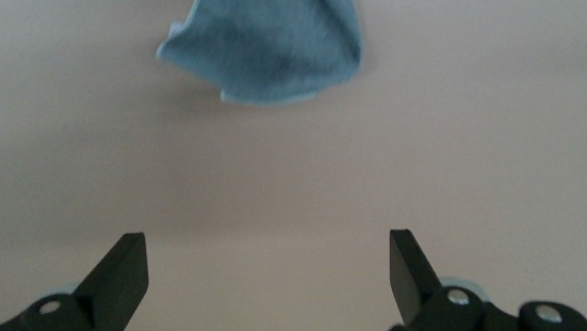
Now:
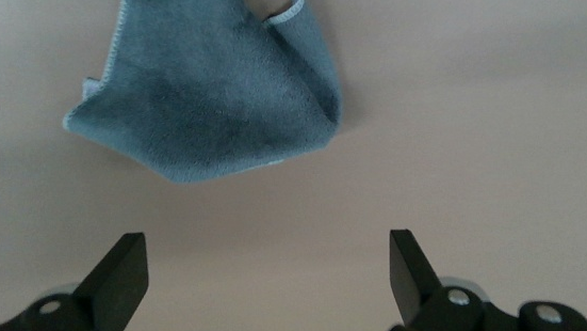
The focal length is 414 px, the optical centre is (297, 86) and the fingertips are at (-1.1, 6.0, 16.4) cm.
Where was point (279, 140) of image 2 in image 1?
[318, 70]
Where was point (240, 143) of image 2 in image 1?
[289, 72]
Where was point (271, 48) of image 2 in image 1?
[316, 4]
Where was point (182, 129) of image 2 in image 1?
[246, 61]
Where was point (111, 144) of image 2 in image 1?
[192, 68]
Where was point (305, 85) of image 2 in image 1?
[339, 33]
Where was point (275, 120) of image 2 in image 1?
[315, 57]
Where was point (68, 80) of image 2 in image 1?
[159, 25]
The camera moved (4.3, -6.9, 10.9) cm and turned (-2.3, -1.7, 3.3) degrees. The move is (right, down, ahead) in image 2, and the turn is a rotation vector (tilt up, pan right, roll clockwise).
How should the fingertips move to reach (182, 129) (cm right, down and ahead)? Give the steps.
Match in image 1: (246, 61)
Lens distortion: small
With the camera's turn undone = (246, 61) rotated by (2.3, 1.7, -3.3) degrees = (256, 47)
Shift in y = 47 - 129 = -82 px
Pixels from centre = 47 - 86 = -39 px
Depth = (focal length * move down - pixels from centre * move ahead) / shift = (414 * (-6.9) - (-39) * 10.9) / (-82) = (-2856.6 - (-425.1)) / (-82) = -2431.5 / (-82) = 29.7 cm
Right of the camera = (x - centre x) * depth / focal length = (182 - 297) * 29.7 / 414 = -8.2 cm
Down from the camera = (y - centre y) * depth / focal length = (129 - 86) * 29.7 / 414 = 3.1 cm
From the fingertips = (right, down, depth) - fingertips = (-8.2, 3.1, 29.7) - (-1.1, 6.0, 16.4) = (-7.1, -2.9, 13.3) cm
Between the fingers? no
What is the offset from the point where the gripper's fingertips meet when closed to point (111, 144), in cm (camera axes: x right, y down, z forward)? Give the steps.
Match in image 1: (192, 68)
Lens distortion: small
With the camera's turn undone = (192, 68) rotated by (2.3, 1.7, -3.3) degrees = (203, 57)
Shift in x = 203 - 111 = 92 px
Pixels from centre = 203 - 297 = -94 px
Depth = (focal length * move right - pixels from centre * move ahead) / shift = (414 * 4.3 - (-94) * 10.9) / 92 = (1780.2 - (-1024.6)) / 92 = 2804.8 / 92 = 30.5 cm
Right of the camera = (x - centre x) * depth / focal length = (111 - 297) * 30.5 / 414 = -13.7 cm
Down from the camera = (y - centre y) * depth / focal length = (144 - 86) * 30.5 / 414 = 4.3 cm
From the fingertips = (right, down, depth) - fingertips = (-13.7, 4.3, 30.5) - (-1.1, 6.0, 16.4) = (-12.6, -1.7, 14.1) cm
Between the fingers? no
